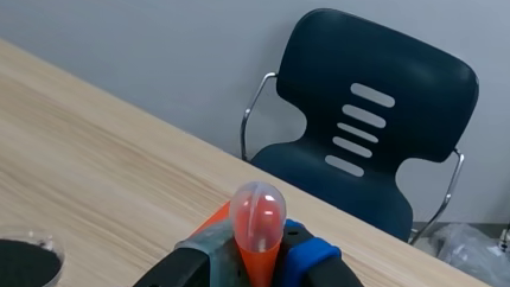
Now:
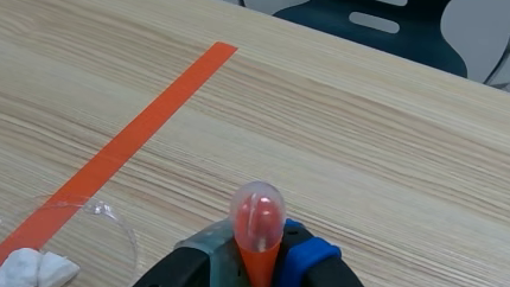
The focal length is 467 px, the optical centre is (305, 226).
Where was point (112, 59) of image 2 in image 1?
[170, 196]
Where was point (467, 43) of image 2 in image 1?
[418, 187]
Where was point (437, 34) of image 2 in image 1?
[392, 183]
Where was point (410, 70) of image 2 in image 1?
[365, 229]
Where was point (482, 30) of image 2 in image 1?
[430, 179]
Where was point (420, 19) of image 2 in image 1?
[380, 170]
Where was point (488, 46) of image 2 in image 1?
[434, 192]
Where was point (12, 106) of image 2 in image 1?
[105, 221]
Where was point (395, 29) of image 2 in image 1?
[360, 173]
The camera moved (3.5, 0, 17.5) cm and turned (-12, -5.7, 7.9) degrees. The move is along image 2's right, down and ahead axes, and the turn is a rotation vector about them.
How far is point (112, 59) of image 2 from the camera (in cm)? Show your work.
In image 1: (170, 196)
Lens distortion: small
Corrected for the turn = (170, 196) rotated by (12, 5.7, -7.9) degrees = (206, 113)
Parallax in x = 206 − 112 = 94 px
Pixels from centre = 206 − 305 = -99 px
Depth = (focal length × move right − pixels from centre × move ahead) ÷ parallax = (467 × 3.5 − (-99) × 17.5) ÷ 94 = (1634.5 − (-1732.5)) ÷ 94 = 3367 ÷ 94 = 35.8 cm
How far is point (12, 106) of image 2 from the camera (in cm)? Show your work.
In image 1: (105, 221)
Lens distortion: too large to triangulate
Estimated depth ≈ 31.2 cm
